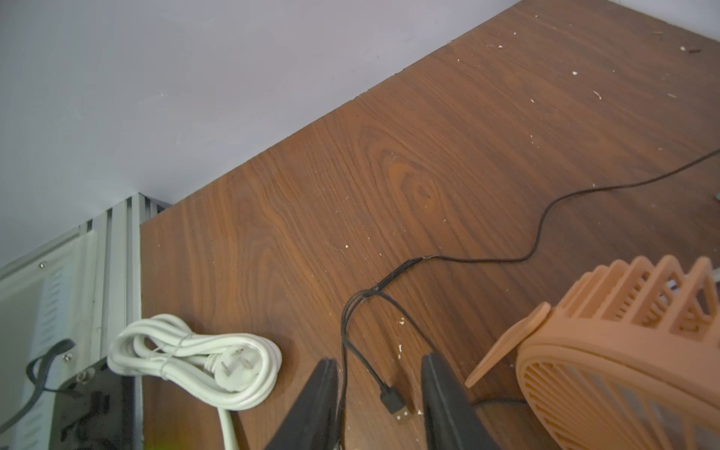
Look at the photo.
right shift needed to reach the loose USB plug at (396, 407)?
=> yes
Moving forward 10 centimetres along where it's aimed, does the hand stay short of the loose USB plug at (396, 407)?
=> no
